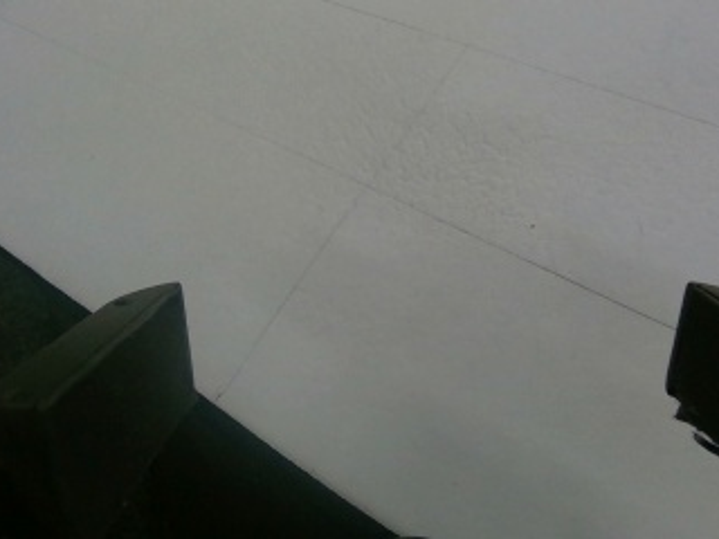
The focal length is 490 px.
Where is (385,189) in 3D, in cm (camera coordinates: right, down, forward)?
(1.2, -3.5, 21.7)

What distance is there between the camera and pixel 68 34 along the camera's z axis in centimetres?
30.2

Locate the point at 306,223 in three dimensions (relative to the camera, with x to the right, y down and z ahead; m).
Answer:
(-0.023, -0.020, 0.217)

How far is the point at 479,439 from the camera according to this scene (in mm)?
169

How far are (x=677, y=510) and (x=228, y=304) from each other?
0.585ft

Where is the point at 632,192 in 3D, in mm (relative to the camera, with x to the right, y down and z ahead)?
(113, -32, 195)

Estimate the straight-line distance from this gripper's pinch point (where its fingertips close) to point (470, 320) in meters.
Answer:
0.081

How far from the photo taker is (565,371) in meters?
0.172

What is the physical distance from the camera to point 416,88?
23.7cm

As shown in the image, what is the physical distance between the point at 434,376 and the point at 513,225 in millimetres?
70

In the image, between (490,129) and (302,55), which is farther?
(302,55)

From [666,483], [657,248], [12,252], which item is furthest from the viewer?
[12,252]

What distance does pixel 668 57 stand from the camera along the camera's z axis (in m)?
0.218

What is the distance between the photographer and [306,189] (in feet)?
0.737

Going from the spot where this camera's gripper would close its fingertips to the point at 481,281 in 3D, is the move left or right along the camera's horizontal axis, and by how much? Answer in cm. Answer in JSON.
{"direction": "right", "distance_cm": 3.4}

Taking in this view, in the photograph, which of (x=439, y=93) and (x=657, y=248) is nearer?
(x=657, y=248)

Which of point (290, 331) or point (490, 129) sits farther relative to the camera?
point (490, 129)

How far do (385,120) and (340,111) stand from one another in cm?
2.4

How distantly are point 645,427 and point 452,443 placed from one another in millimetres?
66

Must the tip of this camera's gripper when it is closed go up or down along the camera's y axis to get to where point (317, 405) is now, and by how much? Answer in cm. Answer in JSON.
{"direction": "down", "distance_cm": 4.5}

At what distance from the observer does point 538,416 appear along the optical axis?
168 millimetres

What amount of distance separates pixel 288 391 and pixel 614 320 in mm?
126

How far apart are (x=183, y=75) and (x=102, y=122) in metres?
0.050

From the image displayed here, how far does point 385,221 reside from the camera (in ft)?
0.690

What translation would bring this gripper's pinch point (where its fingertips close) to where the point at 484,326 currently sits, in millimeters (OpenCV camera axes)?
(33, 15, 73)

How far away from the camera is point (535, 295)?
0.609 ft

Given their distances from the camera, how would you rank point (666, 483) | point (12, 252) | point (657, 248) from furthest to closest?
point (12, 252)
point (657, 248)
point (666, 483)
